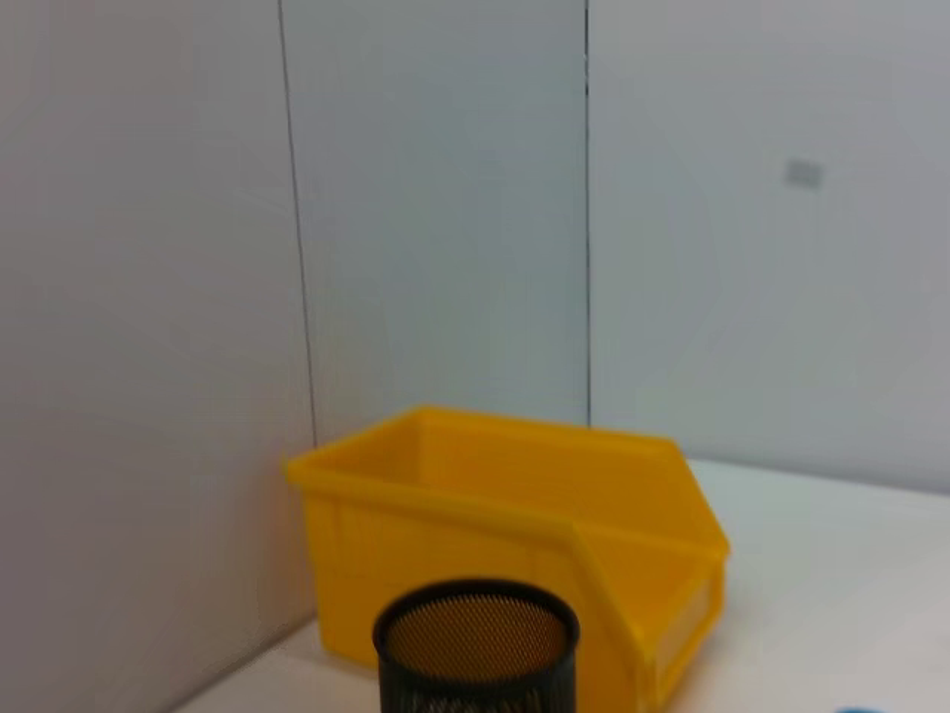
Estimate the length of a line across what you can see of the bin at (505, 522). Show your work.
Actual span ≈ 23.7 cm
Edge pixels: (308, 534), (723, 588)
Apparent span = √((723 - 308)² + (588 - 534)²) = 418 px
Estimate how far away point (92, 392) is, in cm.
44.4
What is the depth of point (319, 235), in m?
0.57
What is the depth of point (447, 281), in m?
0.70
